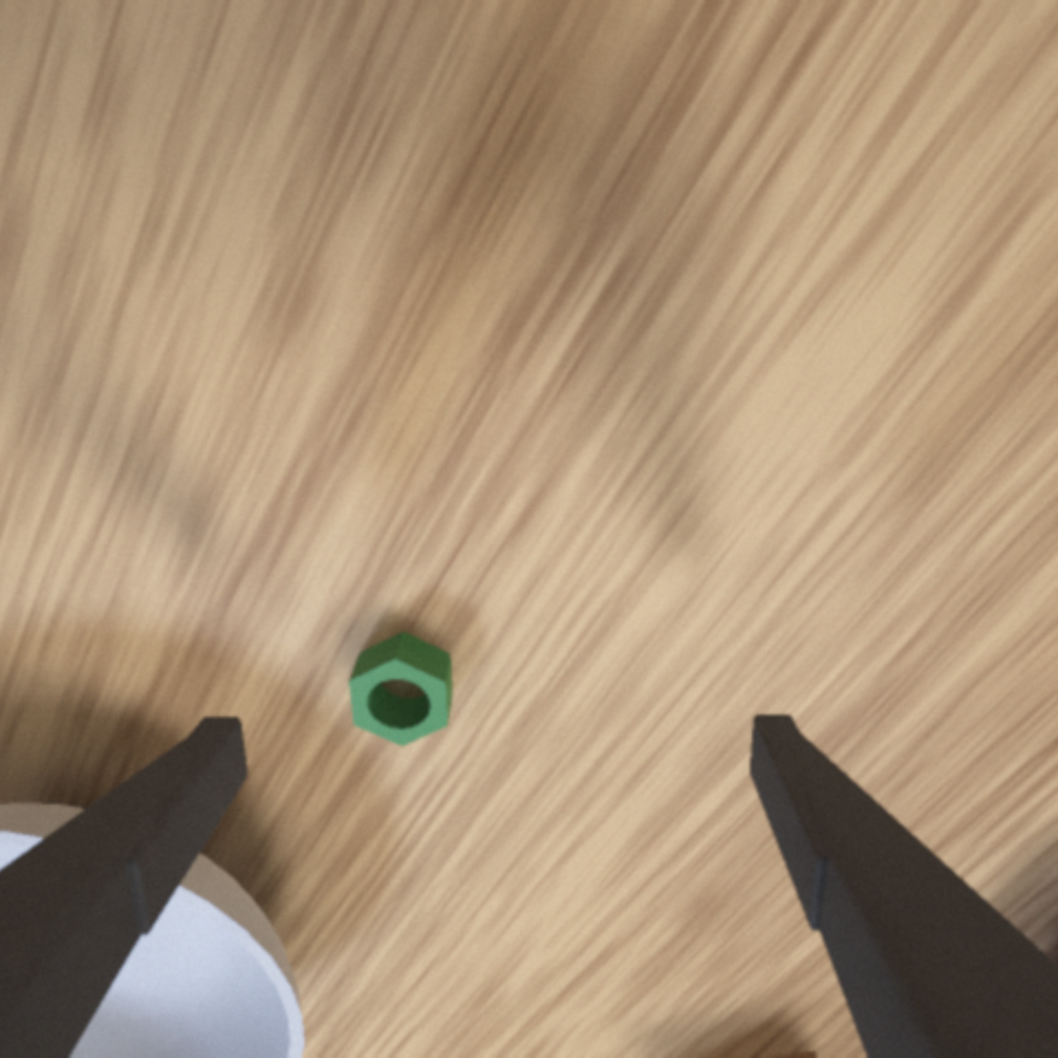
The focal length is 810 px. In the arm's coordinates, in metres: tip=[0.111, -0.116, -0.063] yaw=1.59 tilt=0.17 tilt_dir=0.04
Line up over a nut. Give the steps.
Nut: at (393, 708)
Going straight down, the gripper lands at: (508, 629)
Gap right in the image: about -0.024 m
Gap up in the image: about -0.017 m
Image right, in the arm's axes = (cos(yaw), sin(yaw)) = (cos(1.59), sin(1.59)) = (-0.019, 1.000)
Image up, in the arm's axes = (-sin(yaw), cos(yaw)) = (-1.000, -0.019)
Move = gap right * image right + gap up * image up = -0.024 * (-0.019, 1.000) + (-0.017) * (-1.000, -0.019) = (0.017, -0.024) m
Target = tip + move = (0.111, -0.116) + (0.017, -0.024) = (0.128, -0.140) m
Distance to move = sqrt(0.017^2 + (-0.024)^2) = 0.029 m
Lined up already (within 0.02 m)? 0.029 >= 0.02, so no
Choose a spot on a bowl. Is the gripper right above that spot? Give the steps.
Bowl: at (166, 975)
Going straight down, the gripper lands at: (508, 629)
Gap right in the image: about -0.091 m
Gap up in the image: about -0.103 m
Image right, in the arm's axes = (cos(yaw), sin(yaw)) = (cos(1.59), sin(1.59)) = (-0.019, 1.000)
Image up, in the arm's axes = (-sin(yaw), cos(yaw)) = (-1.000, -0.019)
Move = gap right * image right + gap up * image up = -0.091 * (-0.019, 1.000) + (-0.103) * (-1.000, -0.019) = (0.105, -0.089) m
Target = tip + move = (0.111, -0.116) + (0.105, -0.089) = (0.216, -0.205) m
Distance to move = sqrt(0.105^2 + (-0.089)^2) = 0.138 m
Lined up (within 0.02 m)? 0.138 >= 0.02, so no
